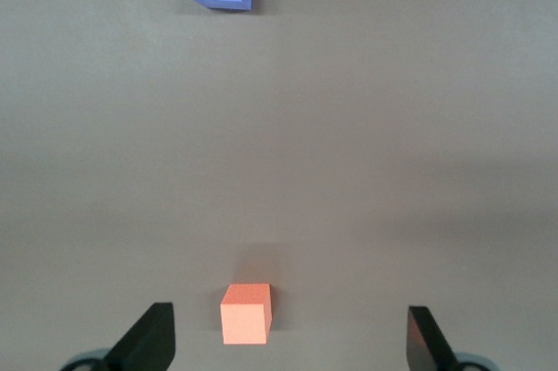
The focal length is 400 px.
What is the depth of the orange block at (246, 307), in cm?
55.6
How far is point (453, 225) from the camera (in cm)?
57.8
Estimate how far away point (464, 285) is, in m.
0.599
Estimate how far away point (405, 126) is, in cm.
54.5
